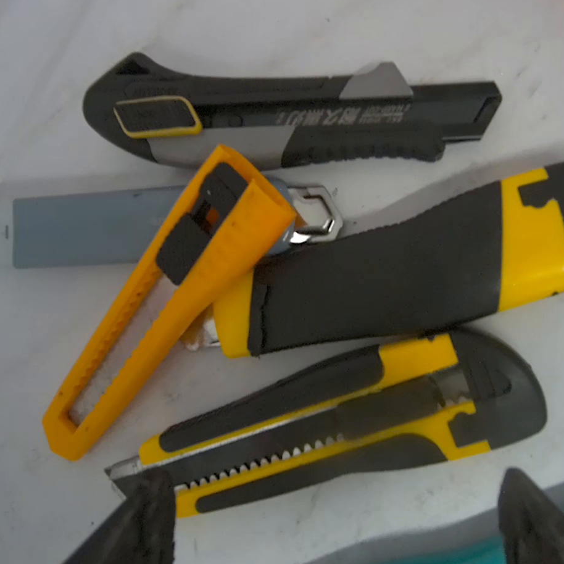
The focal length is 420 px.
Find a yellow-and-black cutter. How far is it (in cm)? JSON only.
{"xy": [420, 401], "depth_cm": 13.6}
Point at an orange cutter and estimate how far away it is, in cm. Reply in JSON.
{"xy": [231, 216], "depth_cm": 13.8}
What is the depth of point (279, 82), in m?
0.15
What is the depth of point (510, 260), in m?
0.13
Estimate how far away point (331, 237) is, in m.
0.15
